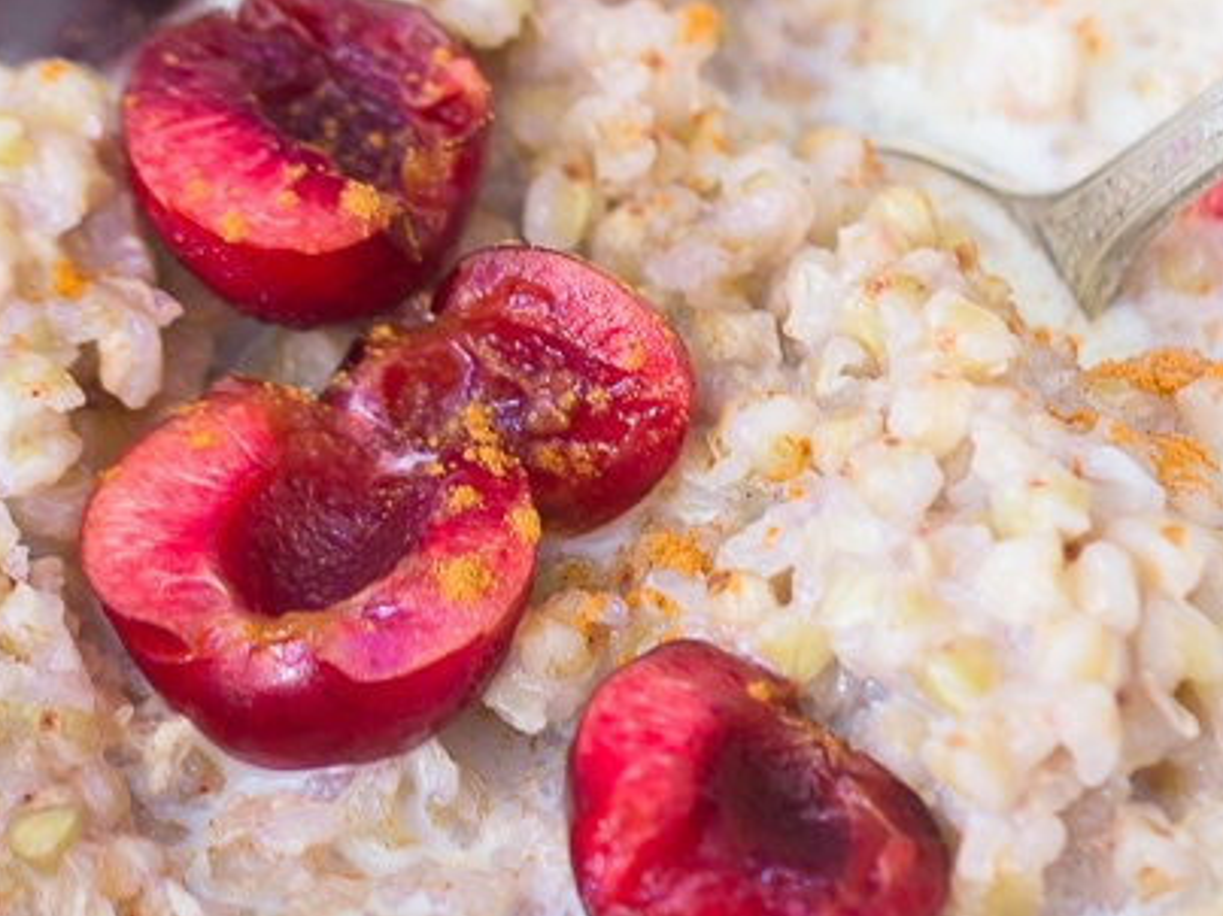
From the look of it, the halved cherry at (x=311, y=571) is 19.8cm from the camera.
The halved cherry at (x=311, y=571) measures 2.4cm across.
The distance between the lens and the buckwheat porridge is 19.5cm.
